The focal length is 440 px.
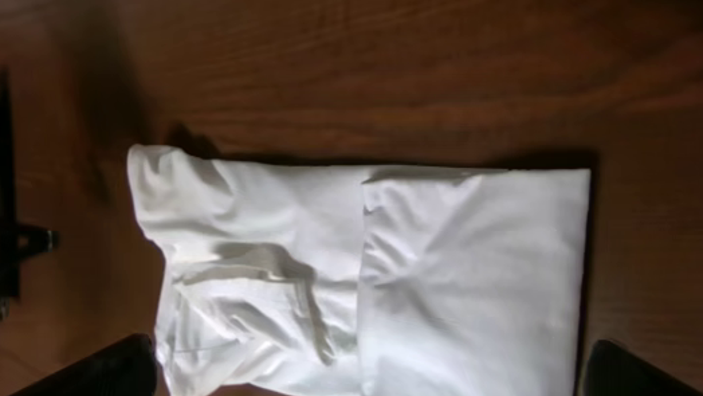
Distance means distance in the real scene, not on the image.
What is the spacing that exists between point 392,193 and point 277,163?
0.11 meters

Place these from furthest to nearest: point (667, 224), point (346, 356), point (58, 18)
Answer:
point (58, 18), point (346, 356), point (667, 224)

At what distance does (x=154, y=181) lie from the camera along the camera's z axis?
38.1 cm

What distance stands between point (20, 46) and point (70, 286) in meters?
0.32

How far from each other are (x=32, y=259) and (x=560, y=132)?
645mm

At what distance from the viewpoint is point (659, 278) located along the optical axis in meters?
0.22

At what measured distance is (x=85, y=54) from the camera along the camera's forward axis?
501 millimetres

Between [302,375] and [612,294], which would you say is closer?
[612,294]

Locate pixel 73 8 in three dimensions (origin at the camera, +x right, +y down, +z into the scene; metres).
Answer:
(-0.315, -0.214, 0.511)

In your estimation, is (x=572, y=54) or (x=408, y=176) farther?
(x=408, y=176)

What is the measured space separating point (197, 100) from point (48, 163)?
0.28 meters

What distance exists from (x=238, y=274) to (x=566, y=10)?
29.0 centimetres

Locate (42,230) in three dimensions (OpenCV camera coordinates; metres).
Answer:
(-0.244, 0.026, 0.351)

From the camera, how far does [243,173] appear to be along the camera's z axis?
0.36m

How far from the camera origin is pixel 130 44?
0.46 m

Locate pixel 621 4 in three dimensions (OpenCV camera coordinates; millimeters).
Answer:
(144, -103, 228)

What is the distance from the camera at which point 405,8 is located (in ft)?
0.97

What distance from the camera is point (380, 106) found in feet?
1.00

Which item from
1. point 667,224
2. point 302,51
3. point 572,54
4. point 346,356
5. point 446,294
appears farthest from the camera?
point 302,51

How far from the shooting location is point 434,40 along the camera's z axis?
0.28 meters

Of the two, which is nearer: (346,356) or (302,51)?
(346,356)

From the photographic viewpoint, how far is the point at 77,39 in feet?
1.67

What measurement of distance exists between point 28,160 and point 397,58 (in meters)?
0.53
